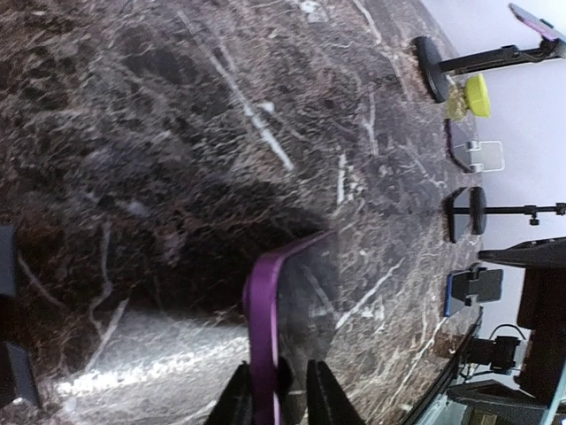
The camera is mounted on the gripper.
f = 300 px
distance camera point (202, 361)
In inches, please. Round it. about 6 inches
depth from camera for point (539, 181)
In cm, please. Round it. about 61 centimeters
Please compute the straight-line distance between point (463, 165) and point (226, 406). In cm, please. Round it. about 58 centimeters
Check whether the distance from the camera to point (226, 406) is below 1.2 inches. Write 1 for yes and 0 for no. 0
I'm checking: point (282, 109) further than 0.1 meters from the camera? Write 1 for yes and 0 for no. 1
